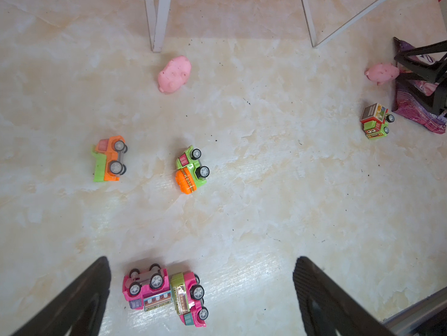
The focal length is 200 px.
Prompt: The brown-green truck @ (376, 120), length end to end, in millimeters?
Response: Probably 55 millimeters.

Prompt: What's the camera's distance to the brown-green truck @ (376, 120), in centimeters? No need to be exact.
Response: Somewhere near 35 centimeters.

